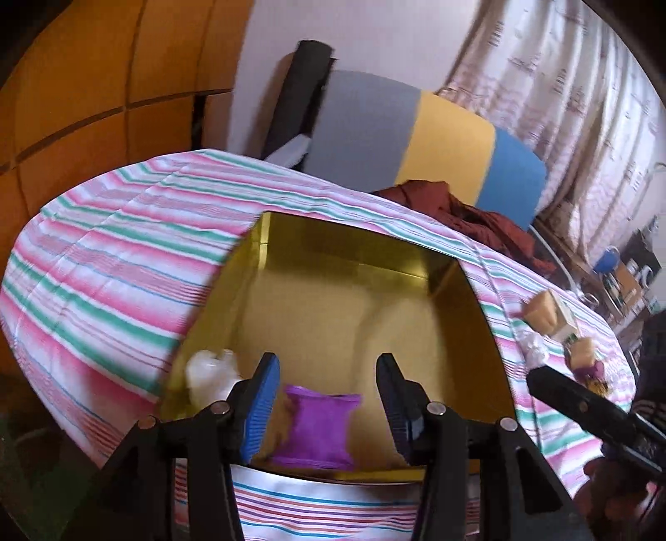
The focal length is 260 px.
### For this image, determine the depth of point column 268, row 139.
39.1 in

### For this image, determine the depth of point column 306, row 205.
16.9 in

### For this image, determine the depth of point column 202, row 142.
34.5 in

### For this image, determine the depth of point column 185, row 129.
29.0 in

